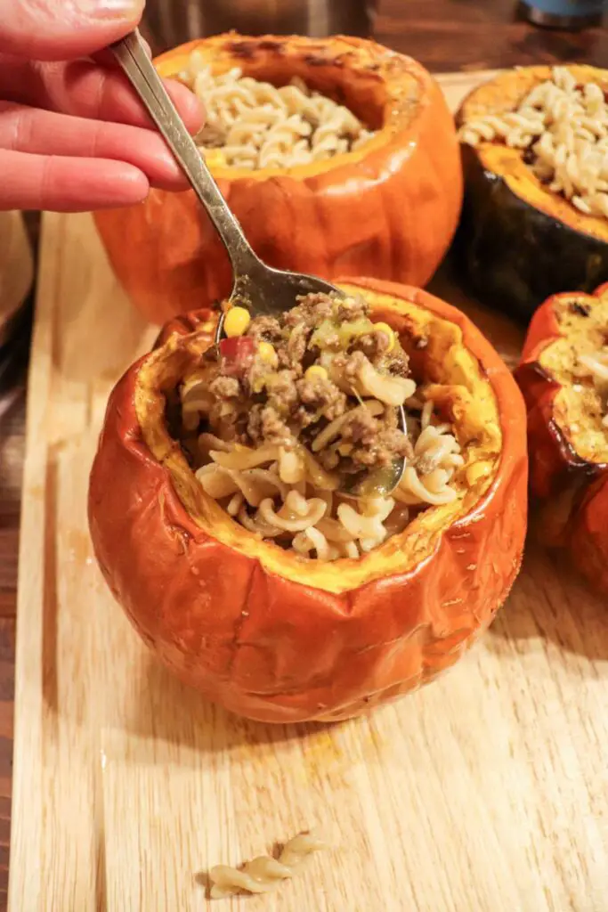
[INFO] true width of the roasted pumpkin located at (289, 597): 12 centimeters
[INFO] direct distance the roasted pumpkin located at (289, 597)–the metal spoon located at (244, 260): 12 centimeters
[INFO] less depth (the roasted pumpkin located at (289, 597) vs the metal spoon located at (244, 260)): the roasted pumpkin
